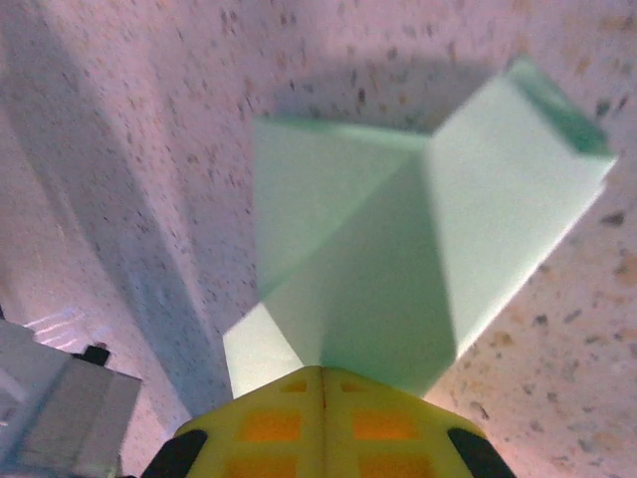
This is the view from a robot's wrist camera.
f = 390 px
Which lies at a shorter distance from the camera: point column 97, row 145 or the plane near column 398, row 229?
The plane near column 398, row 229.

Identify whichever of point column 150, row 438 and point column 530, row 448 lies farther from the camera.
Point column 150, row 438.

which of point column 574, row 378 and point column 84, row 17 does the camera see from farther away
Point column 84, row 17.

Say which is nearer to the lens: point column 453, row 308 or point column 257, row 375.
Point column 453, row 308.

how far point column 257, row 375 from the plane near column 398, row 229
0.068 meters.

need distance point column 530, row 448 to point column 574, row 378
0.021 meters.

